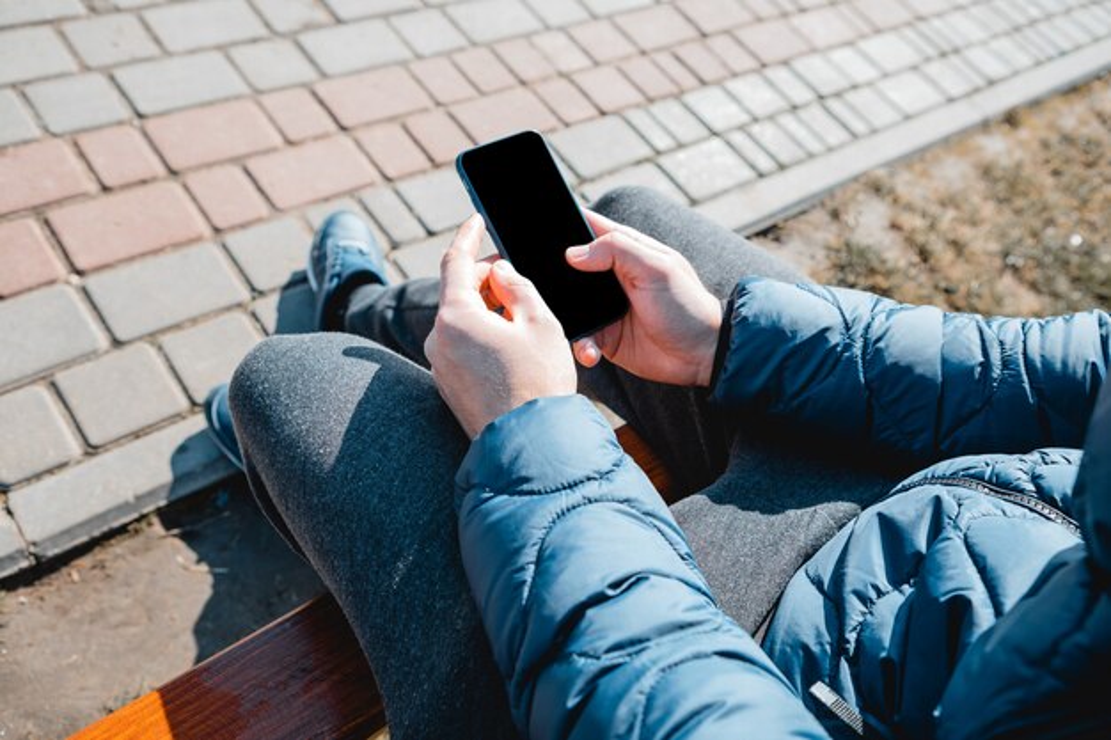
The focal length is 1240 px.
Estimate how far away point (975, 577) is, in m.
0.673
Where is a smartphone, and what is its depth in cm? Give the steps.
Position in the image: (540, 228)
Edge pixels: (488, 144), (600, 327)
Span in the image = √((600 - 488)² + (327 - 144)²) = 215 px
Physical span ≈ 15.2 cm
Depth = focal length × physical span / span in the image = 1240 × 15.2 / 215 = 87.7 cm
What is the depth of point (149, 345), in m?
1.105
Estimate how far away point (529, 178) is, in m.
0.880
